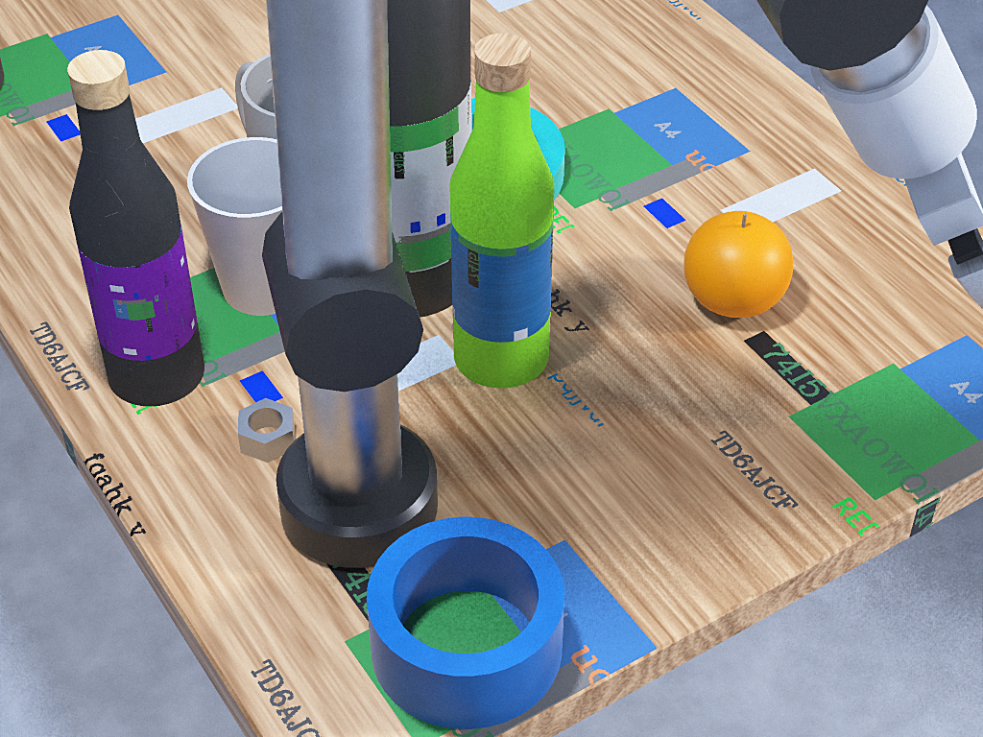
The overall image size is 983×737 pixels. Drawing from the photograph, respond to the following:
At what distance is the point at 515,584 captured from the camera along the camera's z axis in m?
0.955

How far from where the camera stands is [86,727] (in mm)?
1616

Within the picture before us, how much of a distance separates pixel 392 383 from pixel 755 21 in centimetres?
160.1

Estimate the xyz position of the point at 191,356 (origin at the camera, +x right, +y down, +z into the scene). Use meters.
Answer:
(-0.182, -0.007, 1.068)

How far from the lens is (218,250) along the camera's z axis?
1092 millimetres

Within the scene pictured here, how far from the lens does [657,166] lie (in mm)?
1236

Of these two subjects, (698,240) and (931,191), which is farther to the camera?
(698,240)

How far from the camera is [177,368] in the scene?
106.1cm

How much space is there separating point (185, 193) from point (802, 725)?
78.1 cm

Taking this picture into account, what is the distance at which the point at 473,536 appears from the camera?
0.943m

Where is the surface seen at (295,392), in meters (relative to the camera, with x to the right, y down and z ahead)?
(-0.121, 0.015, 1.083)

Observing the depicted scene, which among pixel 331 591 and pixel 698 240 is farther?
pixel 698 240

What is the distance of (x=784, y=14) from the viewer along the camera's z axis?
74.2 cm

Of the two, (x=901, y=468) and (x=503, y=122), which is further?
(x=901, y=468)

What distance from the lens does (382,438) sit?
94.5 cm

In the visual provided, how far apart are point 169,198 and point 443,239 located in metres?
0.183

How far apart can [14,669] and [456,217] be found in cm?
86.6
